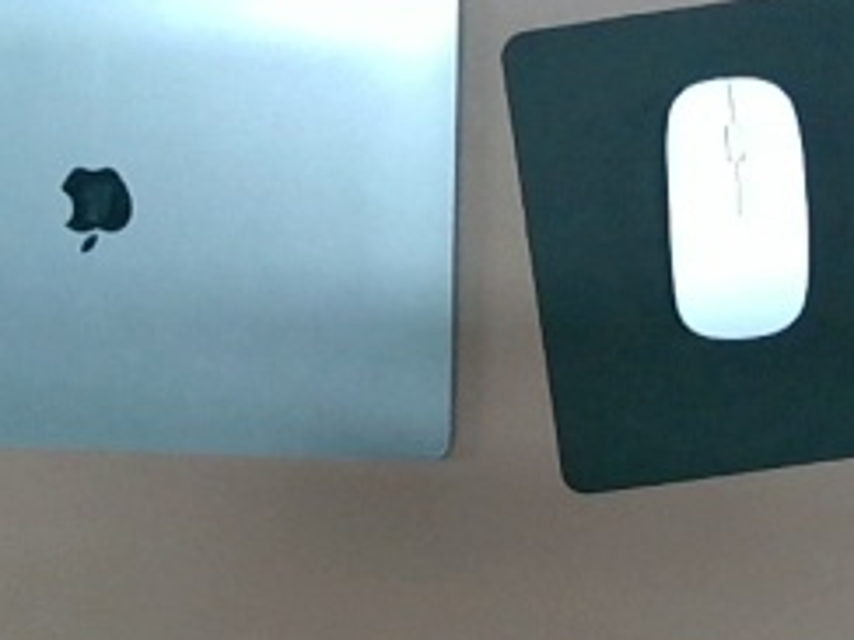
- Check whether the camera can see a laptop. (yes/no)
- Yes
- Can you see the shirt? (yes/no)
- No
- How wide do my fingers need to spread to hold the mouse?
- Maybe 5.9 cm.
